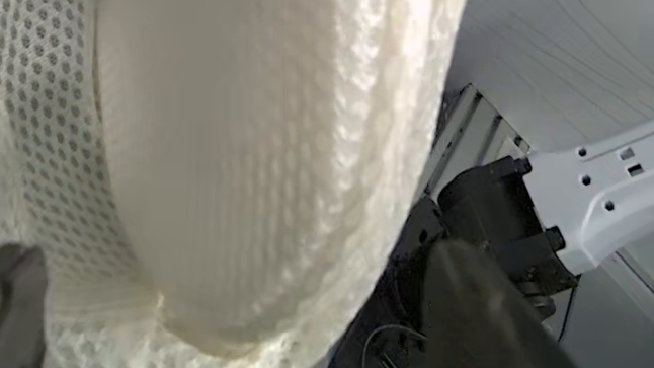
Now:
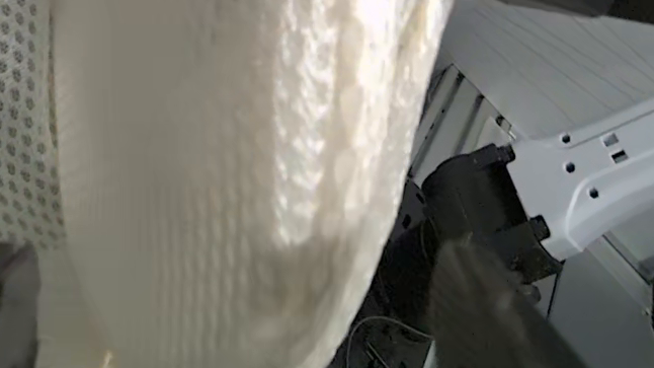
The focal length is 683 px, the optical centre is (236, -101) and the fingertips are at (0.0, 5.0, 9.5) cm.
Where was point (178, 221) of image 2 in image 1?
[238, 144]
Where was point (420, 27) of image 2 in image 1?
out of view
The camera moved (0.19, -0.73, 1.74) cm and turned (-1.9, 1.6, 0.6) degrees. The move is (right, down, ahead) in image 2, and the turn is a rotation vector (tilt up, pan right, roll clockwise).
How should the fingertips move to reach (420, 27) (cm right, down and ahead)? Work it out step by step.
Match in image 1: out of view, so can't triangulate
Estimated depth ≈ 10.8 cm
Right of the camera = (x − centre x) × depth / focal length = (420 − 236) × 10.8 / 683 = 2.9 cm
Down from the camera = (y − centre y) × depth / focal length = (27 − (-101)) × 10.8 / 683 = 2.0 cm
From the fingertips = (right, down, depth) − fingertips = (2.9, 2.0, 10.8) − (0.0, 5.0, 9.5) = (2.9, -3.0, 1.3) cm
Between the fingers? no
